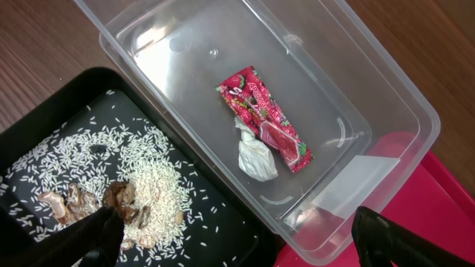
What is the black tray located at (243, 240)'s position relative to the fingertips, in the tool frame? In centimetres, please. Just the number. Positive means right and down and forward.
(0.6, 16.0, 12.4)
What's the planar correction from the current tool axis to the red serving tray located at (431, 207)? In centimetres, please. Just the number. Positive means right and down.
(26.4, 16.1)
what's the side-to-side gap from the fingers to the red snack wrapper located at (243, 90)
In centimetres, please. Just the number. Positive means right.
0.6
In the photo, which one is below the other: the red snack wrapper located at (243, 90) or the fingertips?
the fingertips
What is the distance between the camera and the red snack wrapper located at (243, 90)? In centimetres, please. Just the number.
28.0
